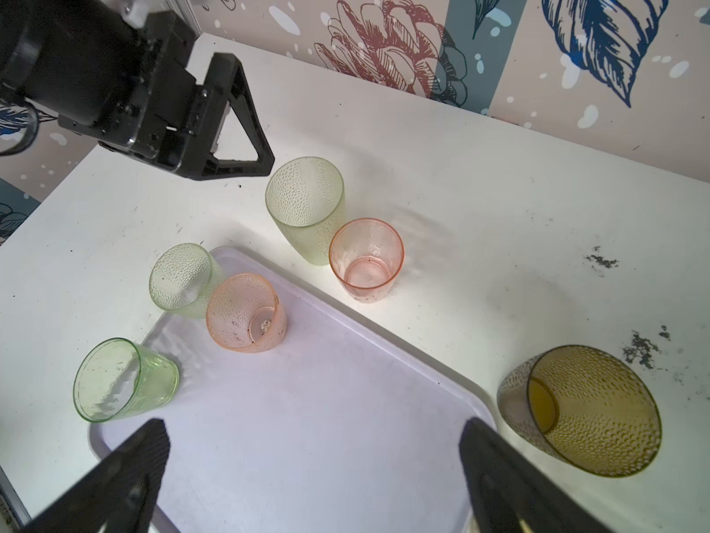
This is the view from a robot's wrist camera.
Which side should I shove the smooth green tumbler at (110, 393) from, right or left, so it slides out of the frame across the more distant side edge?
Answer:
left
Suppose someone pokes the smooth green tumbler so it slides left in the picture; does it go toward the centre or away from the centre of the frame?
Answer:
away from the centre
